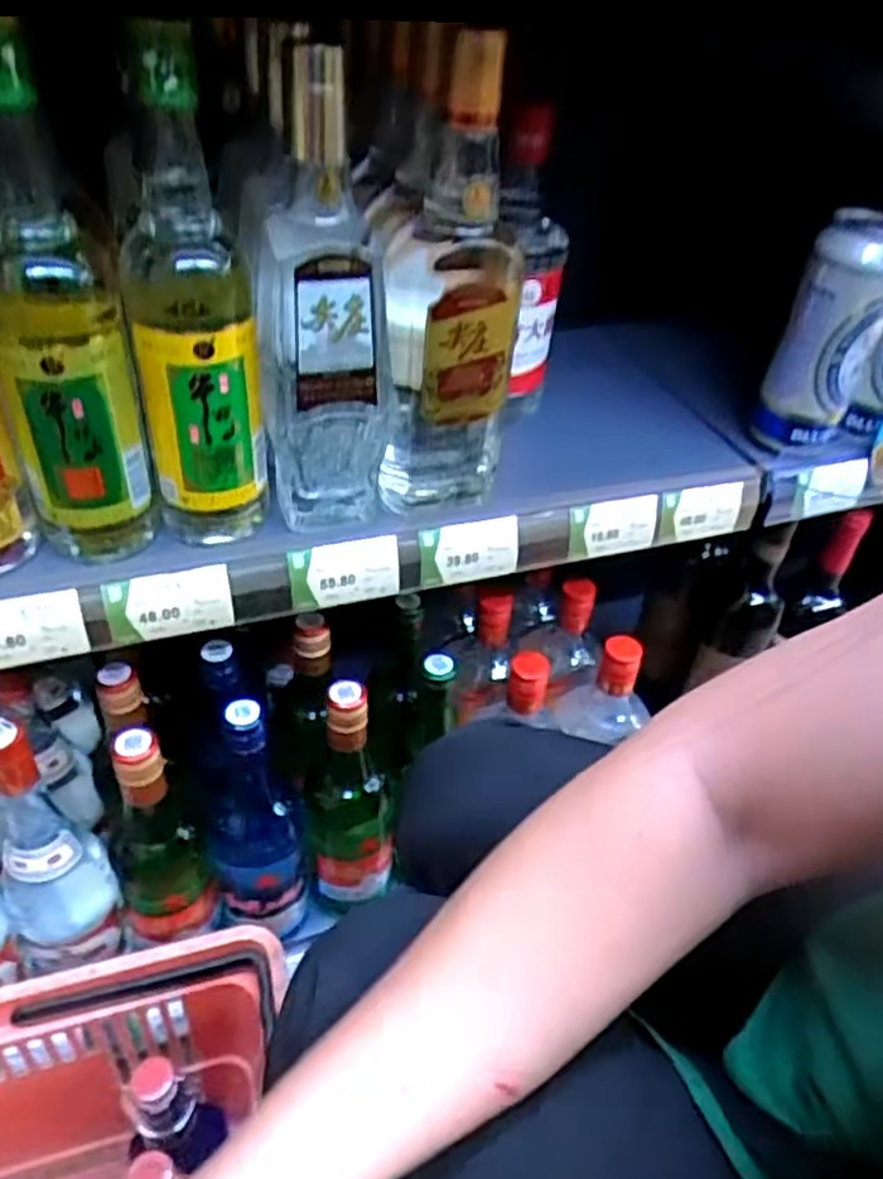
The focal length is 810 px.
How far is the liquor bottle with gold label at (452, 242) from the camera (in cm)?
48.6
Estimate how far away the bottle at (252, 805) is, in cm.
62.0
